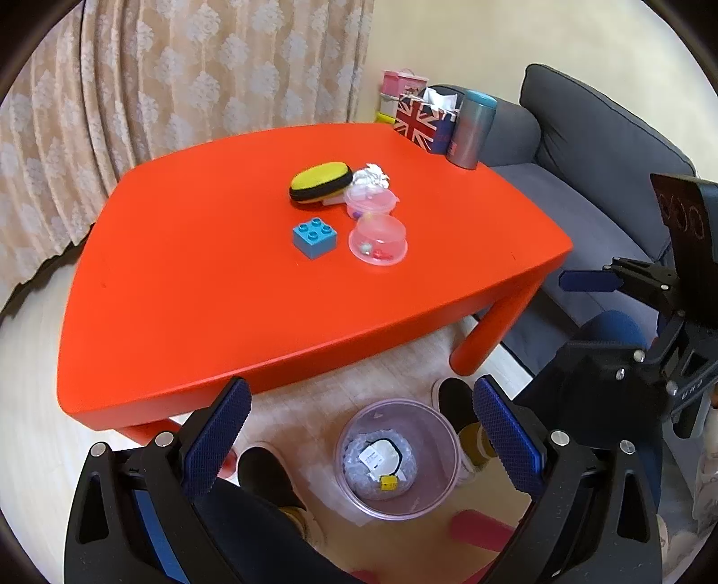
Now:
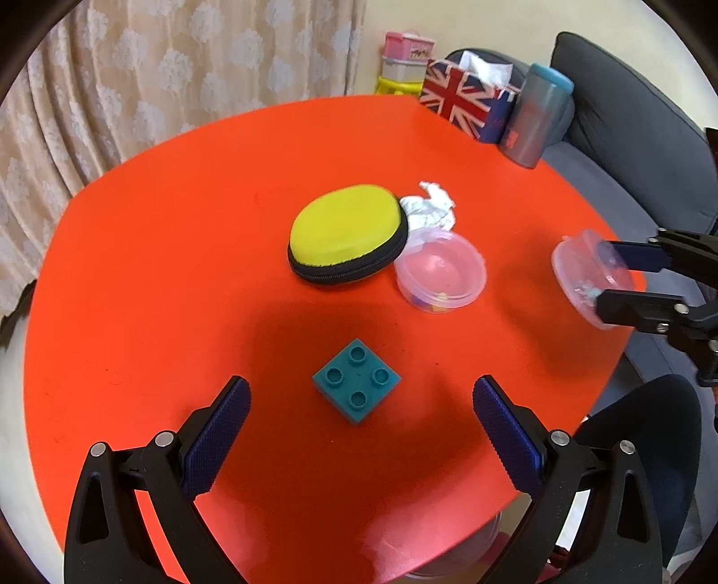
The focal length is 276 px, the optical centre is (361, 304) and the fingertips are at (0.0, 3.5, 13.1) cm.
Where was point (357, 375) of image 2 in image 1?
[314, 227]
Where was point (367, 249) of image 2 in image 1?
[326, 180]
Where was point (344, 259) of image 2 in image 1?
[315, 185]
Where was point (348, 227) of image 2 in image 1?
[319, 174]
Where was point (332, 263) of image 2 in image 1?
[308, 186]
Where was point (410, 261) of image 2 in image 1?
[354, 198]
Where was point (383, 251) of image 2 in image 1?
[334, 182]
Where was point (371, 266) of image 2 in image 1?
[328, 188]
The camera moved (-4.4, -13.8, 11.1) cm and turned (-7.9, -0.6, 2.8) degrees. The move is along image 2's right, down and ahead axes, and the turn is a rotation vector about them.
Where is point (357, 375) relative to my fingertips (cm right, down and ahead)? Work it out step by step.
Same point in image 1: (314, 227)
Lens distortion: small
Without the rotation = (314, 227) rotated by (7.9, 0.6, -2.8) degrees = (310, 187)
Shift in y = 187 − 375 = -188 px
Pixels from centre = 187 − 304 = -117 px
Depth = (focal length × move down − pixels from centre × move ahead) / shift = (276 × (-13.8) − (-117) × 11.1) / (-188) = (-3808.8 − (-1298.7)) / (-188) = -2510.1 / (-188) = 13.4 cm
Right of the camera = (x − centre x) × depth / focal length = (357 − 361) × 13.4 / 276 = -0.2 cm
Down from the camera = (y − centre y) × depth / focal length = (375 − 304) × 13.4 / 276 = 3.4 cm
From the fingertips = (right, down, depth) − fingertips = (-0.2, 3.4, 13.4) − (0.0, 3.5, 13.1) = (-0.2, -0.1, 0.3) cm
Between the fingers? yes
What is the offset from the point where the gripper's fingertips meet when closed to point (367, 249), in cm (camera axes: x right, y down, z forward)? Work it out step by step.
Same point in image 1: (326, 180)
Lens distortion: too large to triangulate
Depth by eye ≈ 14.0 cm
Right of the camera = (x − centre x) × depth / focal length = (367 − 361) × 14.0 / 276 = 0.3 cm
Down from the camera = (y − centre y) × depth / focal length = (249 − 304) × 14.0 / 276 = -2.8 cm
From the fingertips = (right, down, depth) − fingertips = (0.3, -2.8, 14.0) − (0.0, 3.5, 13.1) = (0.3, -6.3, 0.9) cm
Between the fingers? no
